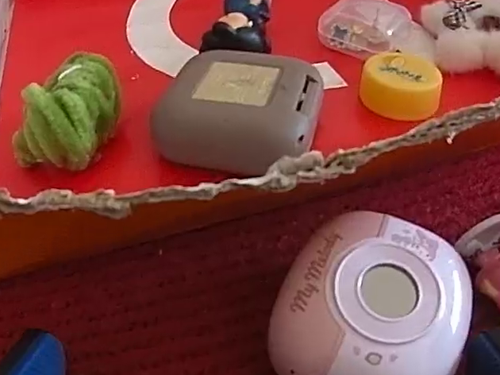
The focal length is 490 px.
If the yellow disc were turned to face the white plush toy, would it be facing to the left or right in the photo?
Right

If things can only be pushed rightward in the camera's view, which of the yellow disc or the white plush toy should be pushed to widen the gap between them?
The white plush toy

